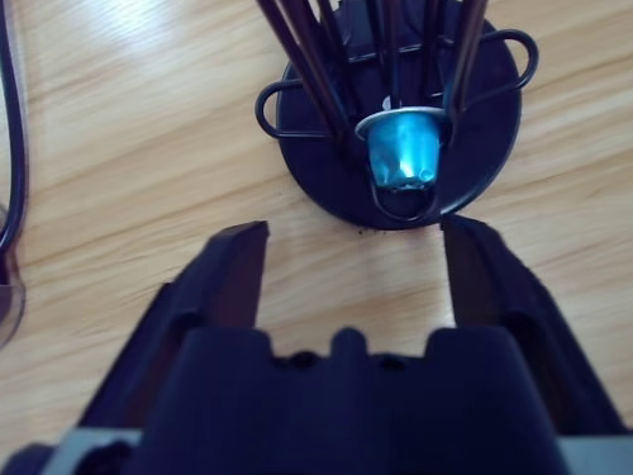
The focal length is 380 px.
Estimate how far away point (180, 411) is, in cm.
4.9
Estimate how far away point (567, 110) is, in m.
0.17
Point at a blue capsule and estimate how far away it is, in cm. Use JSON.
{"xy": [404, 150], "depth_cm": 13.7}
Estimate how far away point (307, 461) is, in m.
0.04
